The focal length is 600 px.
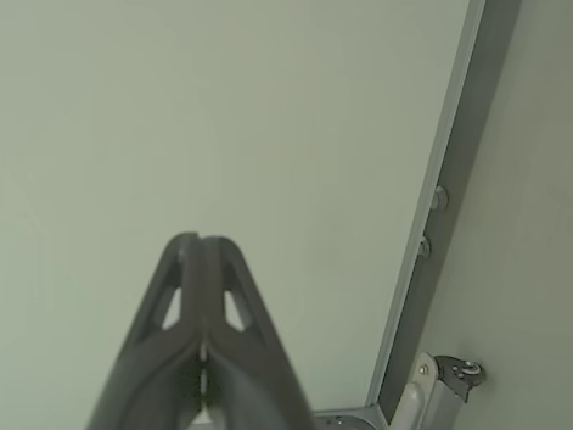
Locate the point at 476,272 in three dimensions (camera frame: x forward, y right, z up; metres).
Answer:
(0.889, 0.259, -0.079)

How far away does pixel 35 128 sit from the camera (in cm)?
67.7

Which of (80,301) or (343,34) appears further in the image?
(80,301)

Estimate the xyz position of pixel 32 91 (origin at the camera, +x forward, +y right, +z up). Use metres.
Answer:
(0.653, -0.293, 0.143)

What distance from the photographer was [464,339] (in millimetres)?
928

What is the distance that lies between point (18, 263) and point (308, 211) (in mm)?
400

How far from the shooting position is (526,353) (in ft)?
2.619

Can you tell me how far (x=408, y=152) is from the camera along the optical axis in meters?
0.825

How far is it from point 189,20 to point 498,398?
633 mm

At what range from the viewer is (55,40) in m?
0.633

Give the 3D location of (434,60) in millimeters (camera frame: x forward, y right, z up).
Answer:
(764, 177, 188)

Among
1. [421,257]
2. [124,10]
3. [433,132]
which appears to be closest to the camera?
[124,10]

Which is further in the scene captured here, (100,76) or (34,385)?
(34,385)

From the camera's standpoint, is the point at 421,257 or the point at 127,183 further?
the point at 421,257

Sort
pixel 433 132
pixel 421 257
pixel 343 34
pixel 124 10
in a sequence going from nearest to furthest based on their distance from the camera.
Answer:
pixel 124 10 → pixel 343 34 → pixel 433 132 → pixel 421 257

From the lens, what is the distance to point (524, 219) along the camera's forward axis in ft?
2.589

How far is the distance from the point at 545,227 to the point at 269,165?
1.081ft

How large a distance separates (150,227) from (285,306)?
252 mm

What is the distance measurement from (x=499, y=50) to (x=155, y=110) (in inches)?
17.61

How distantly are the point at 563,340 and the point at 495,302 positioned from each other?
0.400 ft

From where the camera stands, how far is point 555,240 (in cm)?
73.8

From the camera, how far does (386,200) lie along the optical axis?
0.859 meters

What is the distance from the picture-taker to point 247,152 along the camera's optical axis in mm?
767
